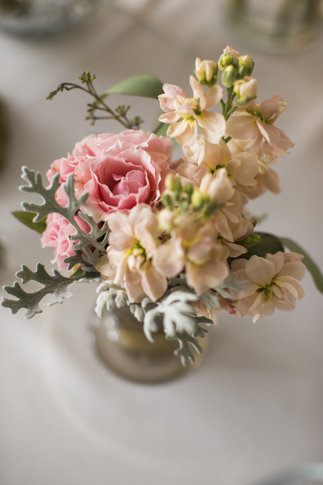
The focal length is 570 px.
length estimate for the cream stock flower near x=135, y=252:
4.4 cm
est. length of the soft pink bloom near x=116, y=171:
6.3 cm
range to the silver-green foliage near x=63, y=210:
29.3 cm
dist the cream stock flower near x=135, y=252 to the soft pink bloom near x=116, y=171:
5.0 cm
